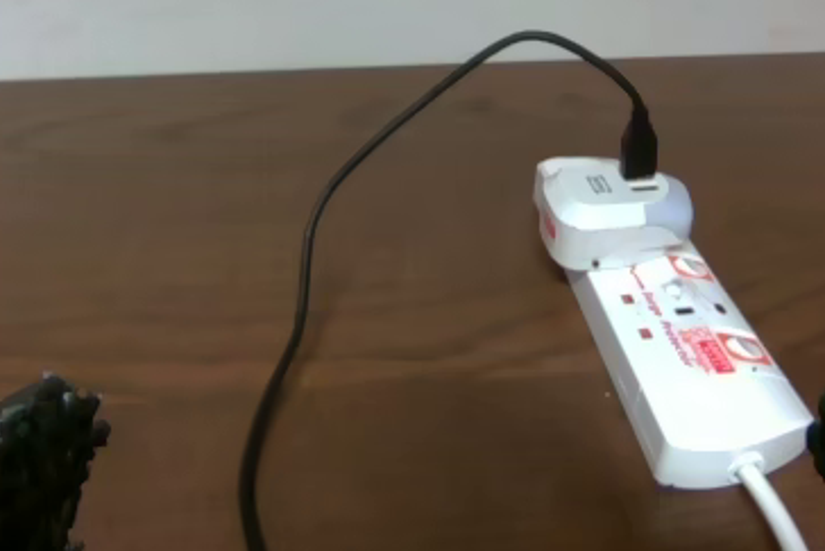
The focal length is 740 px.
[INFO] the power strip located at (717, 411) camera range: 27.8cm
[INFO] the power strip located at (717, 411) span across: 6.5cm
